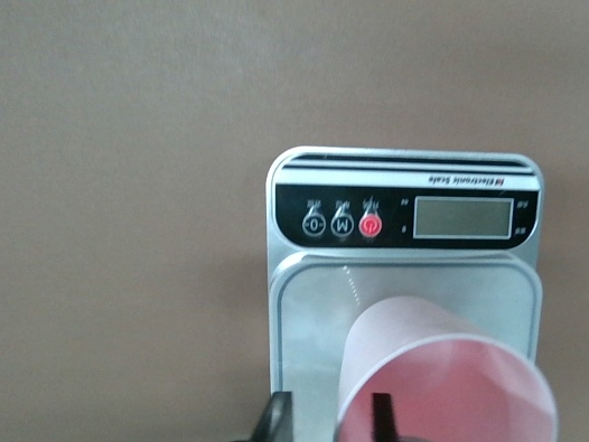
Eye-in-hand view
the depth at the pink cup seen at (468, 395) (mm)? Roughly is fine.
roughly 218 mm

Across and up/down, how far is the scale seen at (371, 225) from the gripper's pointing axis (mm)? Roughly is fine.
17 mm right; 72 mm up

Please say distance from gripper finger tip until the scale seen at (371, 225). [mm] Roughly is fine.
roughly 103 mm

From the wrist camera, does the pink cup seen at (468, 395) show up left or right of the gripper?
right

